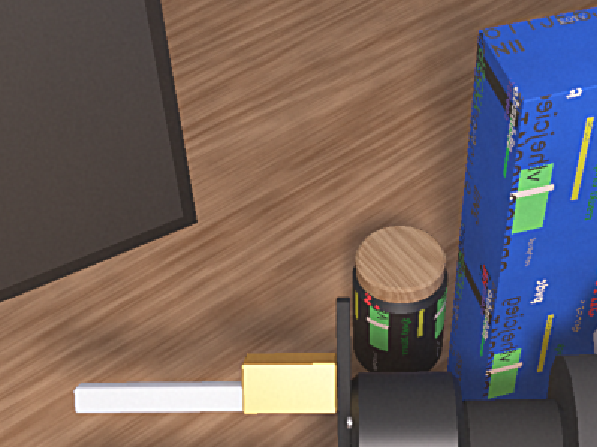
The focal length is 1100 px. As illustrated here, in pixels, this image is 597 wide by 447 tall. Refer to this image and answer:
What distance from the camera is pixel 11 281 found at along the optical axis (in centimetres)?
66.7

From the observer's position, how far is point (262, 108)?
962 mm

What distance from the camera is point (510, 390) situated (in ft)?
2.176

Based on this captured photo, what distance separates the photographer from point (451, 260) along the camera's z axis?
0.830 m

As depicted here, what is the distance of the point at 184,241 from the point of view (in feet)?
2.810

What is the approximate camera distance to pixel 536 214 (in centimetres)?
55.2
